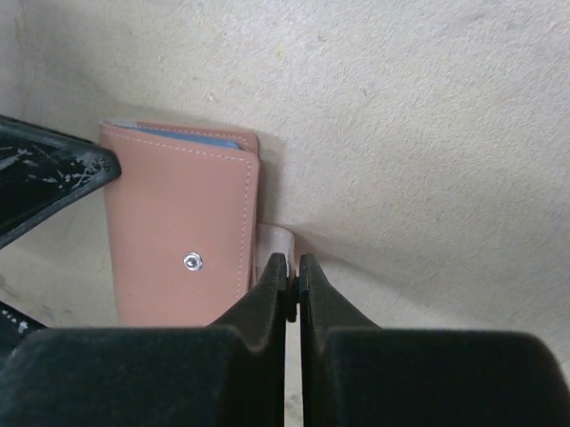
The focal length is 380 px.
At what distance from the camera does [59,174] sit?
0.479 ft

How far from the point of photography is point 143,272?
18.1cm

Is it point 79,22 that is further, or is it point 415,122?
point 79,22

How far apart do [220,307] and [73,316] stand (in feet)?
0.421

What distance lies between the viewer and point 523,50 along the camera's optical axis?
115 mm

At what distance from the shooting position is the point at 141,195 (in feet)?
0.539

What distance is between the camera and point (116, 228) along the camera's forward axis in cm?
17.7

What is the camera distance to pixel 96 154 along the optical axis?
0.154m

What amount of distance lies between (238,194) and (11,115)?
5.43 inches

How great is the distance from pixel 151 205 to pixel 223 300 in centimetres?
5.3

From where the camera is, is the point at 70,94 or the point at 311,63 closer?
the point at 311,63

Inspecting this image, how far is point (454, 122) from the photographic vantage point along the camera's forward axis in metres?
0.129

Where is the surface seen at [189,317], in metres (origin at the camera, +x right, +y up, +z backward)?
(-0.046, -0.050, -0.181)

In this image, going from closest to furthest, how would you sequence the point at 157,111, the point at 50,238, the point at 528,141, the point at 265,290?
the point at 265,290 → the point at 528,141 → the point at 157,111 → the point at 50,238

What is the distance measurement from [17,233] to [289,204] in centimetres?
10.3

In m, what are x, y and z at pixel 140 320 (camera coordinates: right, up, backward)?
(-0.075, -0.056, -0.195)

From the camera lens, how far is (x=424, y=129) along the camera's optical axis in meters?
0.133

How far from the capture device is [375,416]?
1.15 inches

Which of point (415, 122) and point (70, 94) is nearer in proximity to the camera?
point (415, 122)

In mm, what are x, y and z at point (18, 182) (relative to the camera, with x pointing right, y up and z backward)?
(-97, 11, -137)

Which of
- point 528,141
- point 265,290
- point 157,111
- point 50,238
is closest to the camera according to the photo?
point 265,290

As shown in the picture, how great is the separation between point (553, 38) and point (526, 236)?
0.066m

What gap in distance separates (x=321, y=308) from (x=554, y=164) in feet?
0.321
